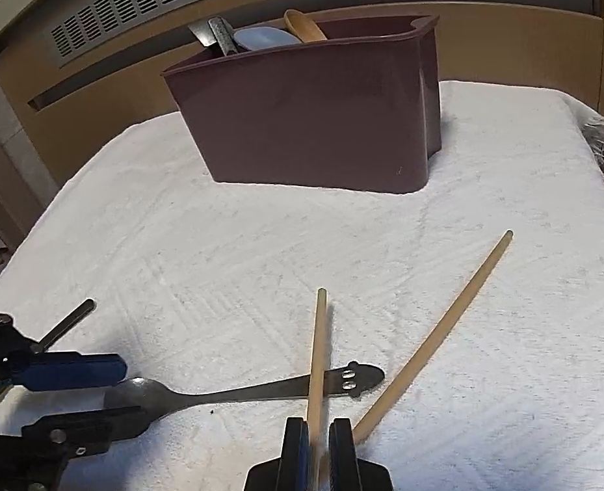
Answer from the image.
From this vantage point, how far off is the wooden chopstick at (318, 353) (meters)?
0.166 m
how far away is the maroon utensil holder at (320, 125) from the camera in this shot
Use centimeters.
24.3 cm
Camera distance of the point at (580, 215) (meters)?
0.201 m
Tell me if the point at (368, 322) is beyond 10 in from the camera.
no
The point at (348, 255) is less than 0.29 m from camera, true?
yes
